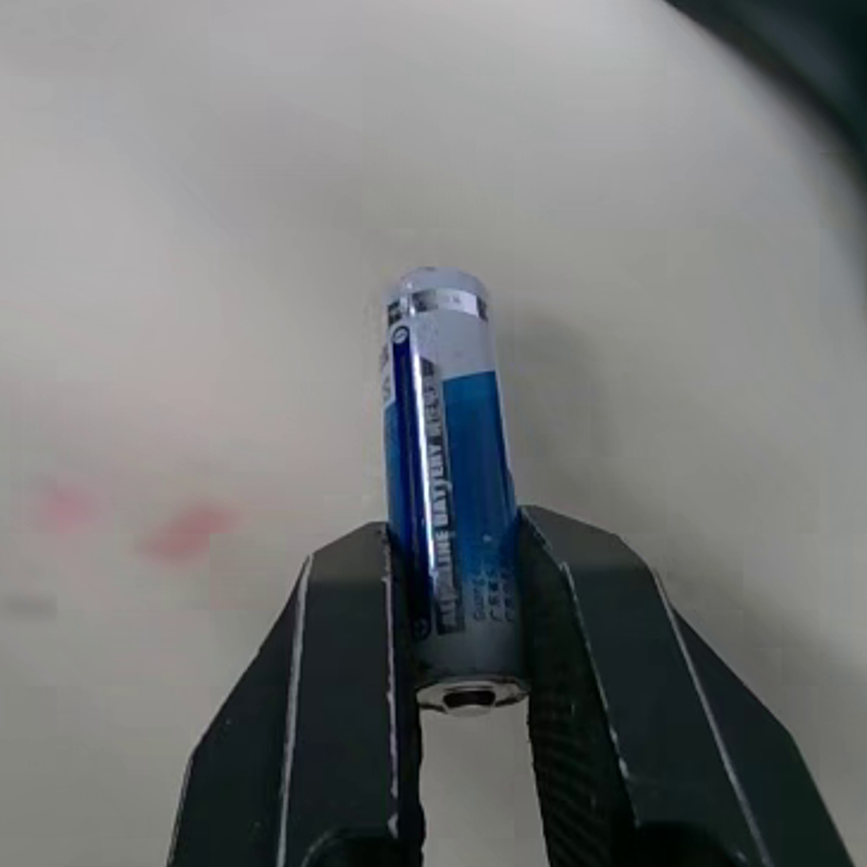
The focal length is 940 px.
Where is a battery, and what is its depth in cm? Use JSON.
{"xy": [444, 425], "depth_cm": 10.1}
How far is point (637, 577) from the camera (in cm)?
7.8
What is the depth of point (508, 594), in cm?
9.0
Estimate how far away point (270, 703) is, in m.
0.07
